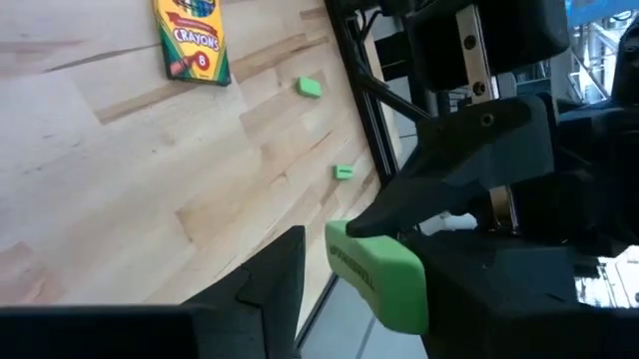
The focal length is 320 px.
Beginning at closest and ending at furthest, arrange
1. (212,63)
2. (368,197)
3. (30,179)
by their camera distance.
(30,179) < (212,63) < (368,197)

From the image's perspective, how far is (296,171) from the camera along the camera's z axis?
0.439 m

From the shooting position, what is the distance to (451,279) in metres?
0.070

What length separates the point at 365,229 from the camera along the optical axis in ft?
0.351

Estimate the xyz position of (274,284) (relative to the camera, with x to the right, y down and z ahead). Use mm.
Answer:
(-10, 21, 66)

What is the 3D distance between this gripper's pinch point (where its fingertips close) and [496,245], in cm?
6.5

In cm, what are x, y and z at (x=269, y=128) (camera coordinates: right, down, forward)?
(-6.6, -6.7, 40.0)

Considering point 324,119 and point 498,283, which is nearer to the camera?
point 498,283

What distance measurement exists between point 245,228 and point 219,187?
55mm

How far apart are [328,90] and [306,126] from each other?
0.099 metres

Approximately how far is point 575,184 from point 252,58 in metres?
0.349

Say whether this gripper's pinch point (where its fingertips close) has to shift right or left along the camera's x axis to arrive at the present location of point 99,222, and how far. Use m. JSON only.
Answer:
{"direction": "left", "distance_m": 0.173}

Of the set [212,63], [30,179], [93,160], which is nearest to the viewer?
[30,179]

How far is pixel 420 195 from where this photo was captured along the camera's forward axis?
0.113 metres

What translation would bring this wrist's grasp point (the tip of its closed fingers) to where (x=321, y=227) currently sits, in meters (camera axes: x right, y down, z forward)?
(-0.010, 0.048, 0.372)

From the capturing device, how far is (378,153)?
0.655 meters

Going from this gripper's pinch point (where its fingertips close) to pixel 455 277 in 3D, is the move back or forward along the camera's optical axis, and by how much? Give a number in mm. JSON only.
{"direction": "back", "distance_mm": 40}

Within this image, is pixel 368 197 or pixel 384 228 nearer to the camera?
pixel 384 228

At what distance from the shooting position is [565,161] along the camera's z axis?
0.132 m

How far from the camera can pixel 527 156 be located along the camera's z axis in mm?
118

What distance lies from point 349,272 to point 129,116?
237mm

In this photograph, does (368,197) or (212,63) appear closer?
(212,63)

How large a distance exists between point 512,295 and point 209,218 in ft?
0.961

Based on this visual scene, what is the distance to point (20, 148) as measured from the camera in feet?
0.656

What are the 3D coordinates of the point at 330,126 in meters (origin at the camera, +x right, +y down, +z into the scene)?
(0.014, -0.092, 0.528)

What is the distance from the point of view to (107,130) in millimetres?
243

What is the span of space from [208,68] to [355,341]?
2.084m
